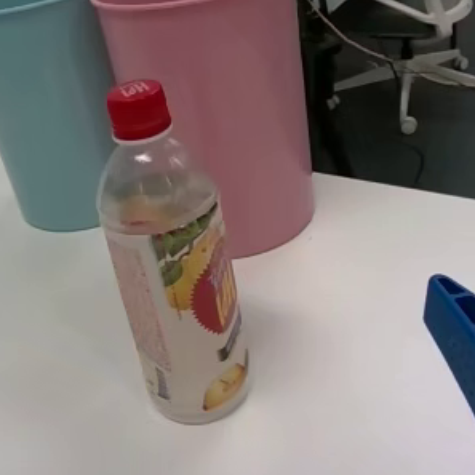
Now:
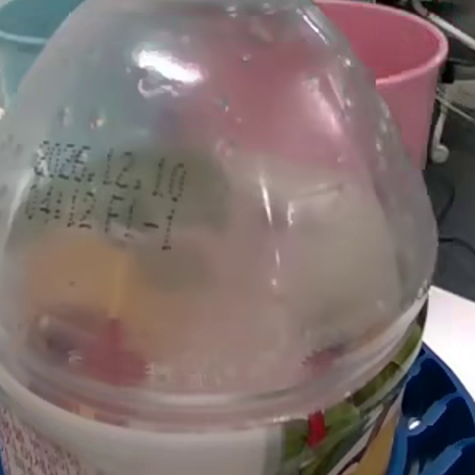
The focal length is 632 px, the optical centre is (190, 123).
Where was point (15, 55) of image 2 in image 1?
out of view
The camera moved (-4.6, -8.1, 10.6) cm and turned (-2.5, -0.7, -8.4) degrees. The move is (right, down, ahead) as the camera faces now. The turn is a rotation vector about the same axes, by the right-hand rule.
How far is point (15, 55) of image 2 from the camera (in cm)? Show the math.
Match in image 1: out of view, so can't triangulate
Depth by eye ≈ 41.5 cm
